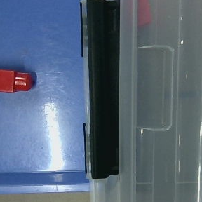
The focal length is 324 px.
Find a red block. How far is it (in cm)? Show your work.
Location: (8, 81)
Edges: (10, 70), (10, 92)
Size in the image = 92 - 70 = 22 px
True size: about 3.0 cm
Depth = focal length * true size / size in the image = 324 * 3.0 / 22 = 44.2 cm
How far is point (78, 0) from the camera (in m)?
0.471
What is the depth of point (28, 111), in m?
0.489
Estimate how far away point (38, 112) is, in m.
0.490
